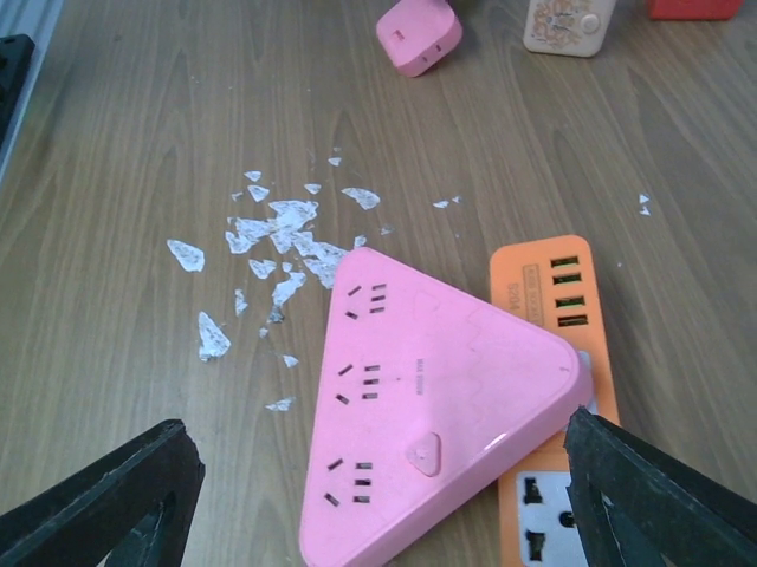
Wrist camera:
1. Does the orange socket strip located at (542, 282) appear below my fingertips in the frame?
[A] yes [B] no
B
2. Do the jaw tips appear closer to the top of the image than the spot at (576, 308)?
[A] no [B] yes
A
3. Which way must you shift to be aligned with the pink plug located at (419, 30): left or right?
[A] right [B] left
A
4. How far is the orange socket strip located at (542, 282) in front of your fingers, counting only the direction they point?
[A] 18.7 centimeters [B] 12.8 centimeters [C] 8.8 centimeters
B
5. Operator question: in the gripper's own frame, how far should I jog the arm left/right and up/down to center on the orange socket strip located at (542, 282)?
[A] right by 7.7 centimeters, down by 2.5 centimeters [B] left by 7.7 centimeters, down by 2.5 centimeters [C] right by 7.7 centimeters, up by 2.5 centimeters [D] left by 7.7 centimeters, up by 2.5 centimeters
A
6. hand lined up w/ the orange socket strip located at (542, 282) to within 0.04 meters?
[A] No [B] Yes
A
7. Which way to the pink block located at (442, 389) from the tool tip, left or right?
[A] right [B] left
A
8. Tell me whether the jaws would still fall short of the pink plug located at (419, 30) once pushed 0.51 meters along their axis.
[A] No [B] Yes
A
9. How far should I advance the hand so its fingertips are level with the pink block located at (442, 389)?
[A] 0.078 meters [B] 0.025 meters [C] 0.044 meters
A
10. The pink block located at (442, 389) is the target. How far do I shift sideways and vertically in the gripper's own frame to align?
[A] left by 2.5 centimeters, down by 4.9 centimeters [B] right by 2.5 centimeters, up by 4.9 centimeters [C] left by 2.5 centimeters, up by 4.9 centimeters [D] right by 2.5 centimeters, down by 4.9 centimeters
D
